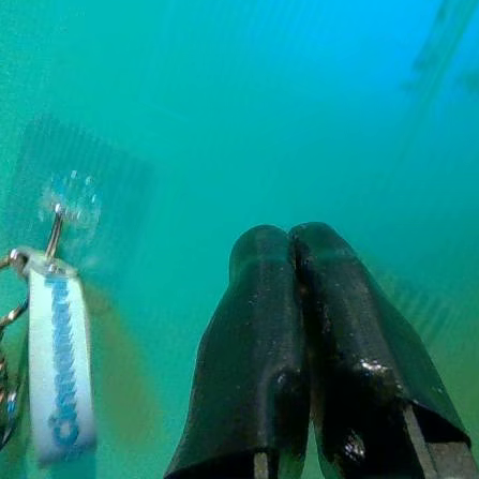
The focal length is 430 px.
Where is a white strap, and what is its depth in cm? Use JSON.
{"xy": [62, 419], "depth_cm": 11.0}
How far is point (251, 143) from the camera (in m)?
0.121
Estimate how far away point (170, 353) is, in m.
0.133
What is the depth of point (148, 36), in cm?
12.9
